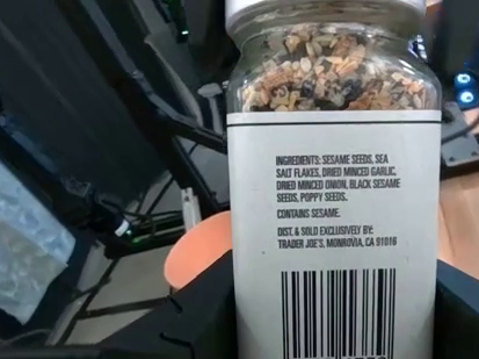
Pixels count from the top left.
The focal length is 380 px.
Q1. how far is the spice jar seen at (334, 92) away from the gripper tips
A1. 5.5 centimetres

